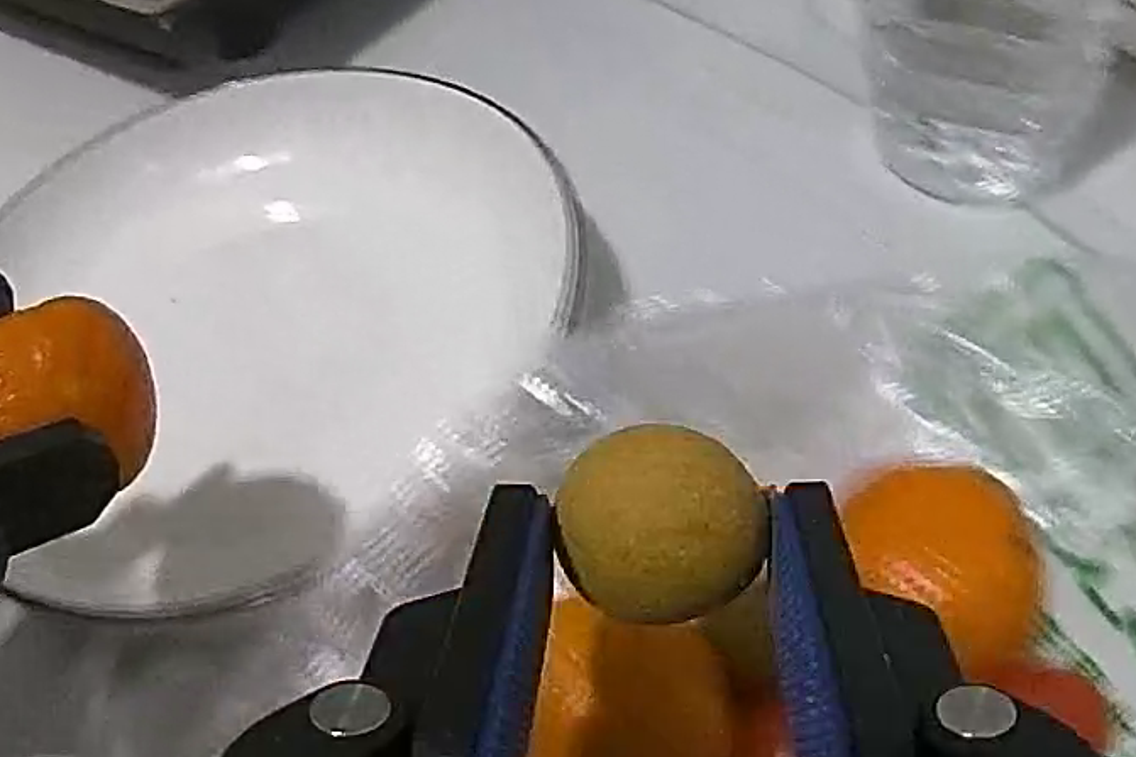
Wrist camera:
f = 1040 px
- Exceeds 0.01 metres in width: the small dull yellow-green fruit at x=656, y=503?
= yep
- Work out how far the white plate at x=336, y=258 is from the camera's viewpoint. In meters, please. Just the number.
= 0.271
- Guess how far the bigger orange at x=63, y=358 is from the lens. In meters, please. Just the number.
= 0.142
